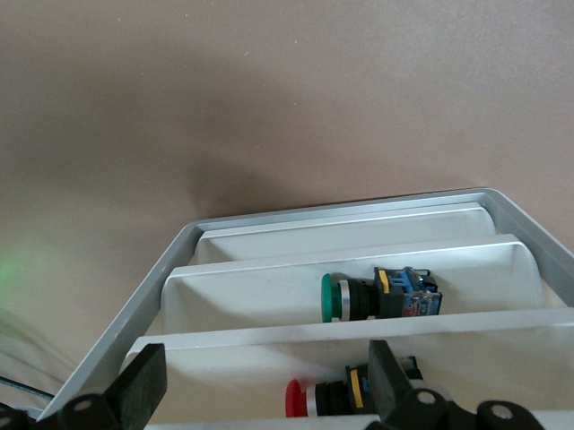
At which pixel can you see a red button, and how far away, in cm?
(335, 399), 18.1 centimeters

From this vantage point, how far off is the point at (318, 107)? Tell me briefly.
The estimated depth of the point at (318, 107) from the camera is 28.4 centimeters.

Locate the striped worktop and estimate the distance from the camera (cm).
I can't find the striped worktop in this picture.

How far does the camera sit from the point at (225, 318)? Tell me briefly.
The point at (225, 318) lies at roughly 26.4 centimeters from the camera.

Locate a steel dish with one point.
No steel dish in view, so I can't say.

